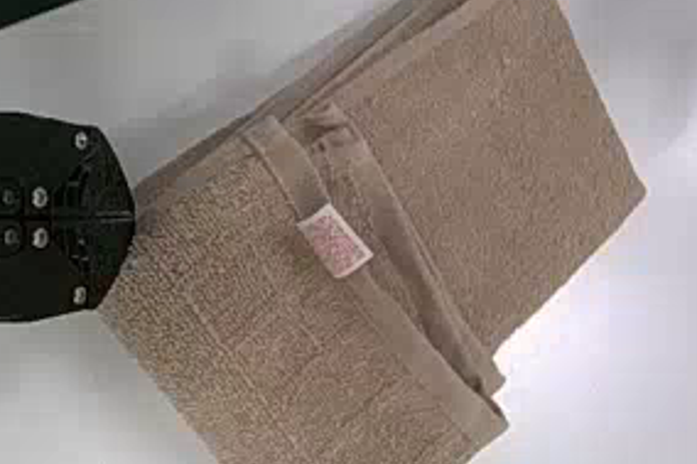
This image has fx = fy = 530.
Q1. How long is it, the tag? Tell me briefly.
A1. Probably 2.9 cm.

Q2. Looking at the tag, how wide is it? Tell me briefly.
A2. Roughly 1.7 cm.

